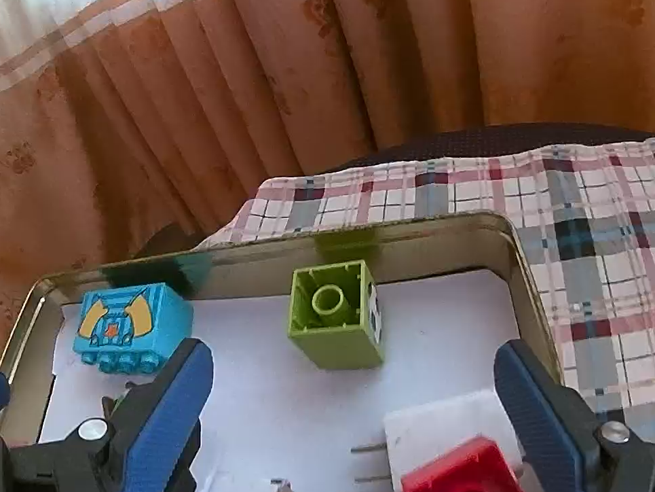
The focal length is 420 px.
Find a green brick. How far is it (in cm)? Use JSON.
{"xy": [337, 324], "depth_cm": 16.4}
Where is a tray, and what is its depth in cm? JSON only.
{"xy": [531, 300], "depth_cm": 14.8}
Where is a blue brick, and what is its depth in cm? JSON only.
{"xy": [134, 327], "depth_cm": 18.8}
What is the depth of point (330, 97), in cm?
47.9
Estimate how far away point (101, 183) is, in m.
0.956
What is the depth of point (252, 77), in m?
0.537
